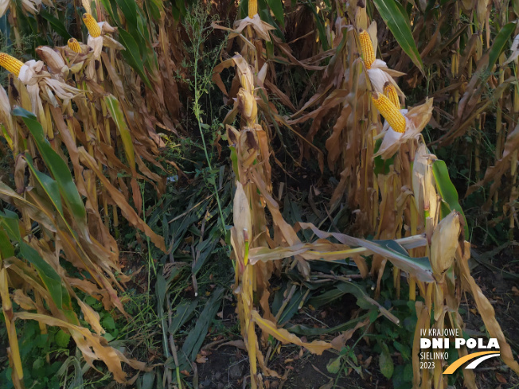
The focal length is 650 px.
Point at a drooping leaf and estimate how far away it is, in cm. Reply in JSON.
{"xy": [56, 169], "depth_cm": 168.9}
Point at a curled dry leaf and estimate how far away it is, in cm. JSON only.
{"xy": [288, 336], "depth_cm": 161.4}
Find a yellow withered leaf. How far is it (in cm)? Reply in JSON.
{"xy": [89, 345], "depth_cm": 175.1}
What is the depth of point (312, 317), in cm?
201.2
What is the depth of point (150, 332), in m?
2.053
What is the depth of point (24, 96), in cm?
172.2
